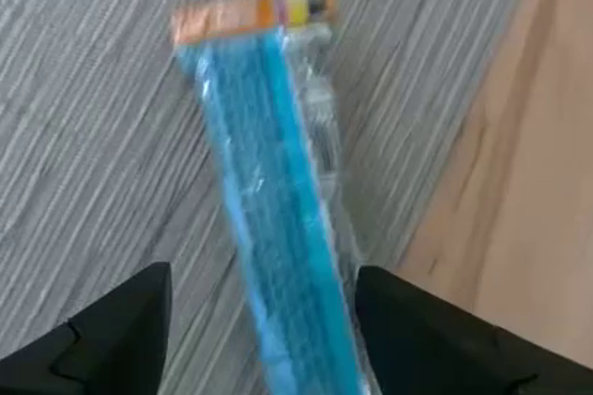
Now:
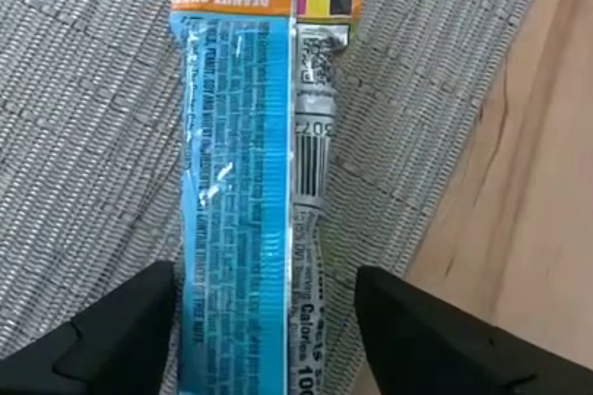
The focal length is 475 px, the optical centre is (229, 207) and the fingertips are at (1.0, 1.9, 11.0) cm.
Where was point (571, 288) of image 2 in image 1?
[541, 281]
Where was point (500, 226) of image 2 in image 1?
[478, 228]
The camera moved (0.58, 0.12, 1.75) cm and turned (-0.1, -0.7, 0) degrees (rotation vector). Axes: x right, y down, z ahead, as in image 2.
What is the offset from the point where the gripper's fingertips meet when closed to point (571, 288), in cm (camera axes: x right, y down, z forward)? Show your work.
Match in image 1: (541, 281)
Lens distortion: small
Corrected for the turn = (541, 281) rotated by (0.1, 0.7, 0) degrees = (549, 281)
Parallax in x = 549 - 571 = -22 px
Pixels from centre = 549 - 229 = 320 px
Depth = (focal length · move right - pixels from centre · move ahead) / parallax = (475 · 0.58 - 320 · 1.75) / (-22) = (275.5 - 560) / (-22) = -284.5 / (-22) = 12.9 cm
Right of the camera = (x - centre x) · depth / focal length = (571 - 229) · 12.9 / 475 = 9.3 cm
Down from the camera = (y - centre y) · depth / focal length = (288 - 207) · 12.9 / 475 = 2.2 cm
Offset = (right, down, depth) - fingertips = (9.3, 2.2, 12.9) - (1.0, 1.9, 11.0) = (8.3, 0.3, 1.9) cm
Would the fingertips close on that exact spot? no
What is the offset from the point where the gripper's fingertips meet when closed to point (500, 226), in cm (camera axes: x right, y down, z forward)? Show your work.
Match in image 1: (478, 228)
Lens distortion: small
Corrected for the turn = (478, 228) rotated by (0.1, 0.7, 0) degrees = (485, 227)
Parallax in x = 485 - 500 = -15 px
Pixels from centre = 485 - 229 = 256 px
Depth = (focal length · move right - pixels from centre · move ahead) / parallax = (475 · 0.58 - 256 · 1.75) / (-15) = (275.5 - 448) / (-15) = -172.5 / (-15) = 11.5 cm
Right of the camera = (x - centre x) · depth / focal length = (500 - 229) · 11.5 / 475 = 6.6 cm
Down from the camera = (y - centre y) · depth / focal length = (226 - 207) · 11.5 / 475 = 0.5 cm
Offset = (right, down, depth) - fingertips = (6.6, 0.5, 11.5) - (1.0, 1.9, 11.0) = (5.6, -1.4, 0.5) cm
Would the fingertips close on that exact spot? no
